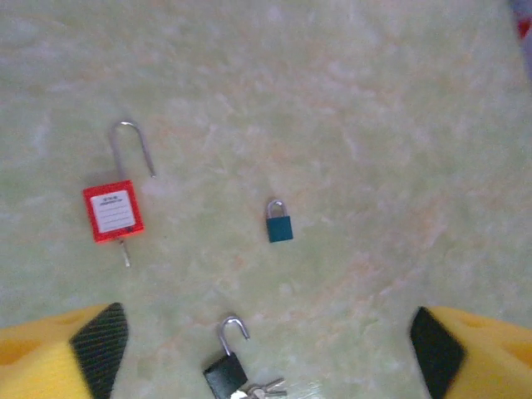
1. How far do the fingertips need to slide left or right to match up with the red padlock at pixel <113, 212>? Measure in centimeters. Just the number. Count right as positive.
-12.9
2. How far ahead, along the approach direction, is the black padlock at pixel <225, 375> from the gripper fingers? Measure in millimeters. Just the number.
104
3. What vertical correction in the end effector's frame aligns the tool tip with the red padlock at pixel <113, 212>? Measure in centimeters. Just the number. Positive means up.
-6.7
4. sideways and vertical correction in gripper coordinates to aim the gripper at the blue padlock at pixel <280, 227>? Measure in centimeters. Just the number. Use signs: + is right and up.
(0.9, -11.2)
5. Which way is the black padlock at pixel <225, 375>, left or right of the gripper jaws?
left
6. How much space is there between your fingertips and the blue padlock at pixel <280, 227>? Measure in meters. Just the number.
0.234
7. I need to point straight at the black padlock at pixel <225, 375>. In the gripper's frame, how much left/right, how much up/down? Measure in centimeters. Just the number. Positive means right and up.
(-3.8, -20.1)
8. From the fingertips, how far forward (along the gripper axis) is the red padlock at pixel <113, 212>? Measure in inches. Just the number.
6.1
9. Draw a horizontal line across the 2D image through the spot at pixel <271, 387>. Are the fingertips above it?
yes
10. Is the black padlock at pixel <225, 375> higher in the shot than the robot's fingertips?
no
